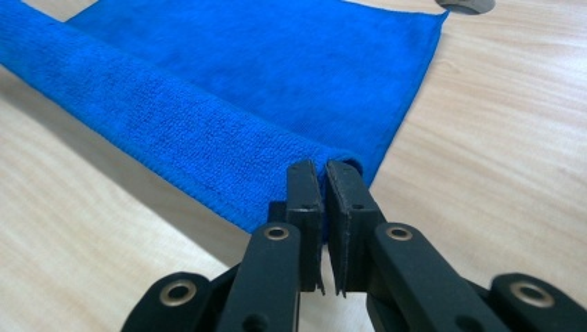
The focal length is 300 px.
1. Depth estimate for the desk seen at x=511, y=172, please. Answer in inches.
6.4
2. At what distance from the camera does pixel x=191, y=49 appear? Answer in inches.
9.2
3. how far away is pixel x=338, y=125 from the camera in this shot
Answer in inches.
7.2
4. Check whether the distance from the camera to pixel x=470, y=137 exceeds 4.7 in. Yes or no?
Yes
5. What's the camera depth reading for pixel x=269, y=80? Answer in inches.
8.2
6. need distance pixel x=195, y=192 to the desk seen at x=511, y=172
Answer in inches.
6.5
7. What distance is pixel x=195, y=192 from the camera at? Answer in inches.
5.1
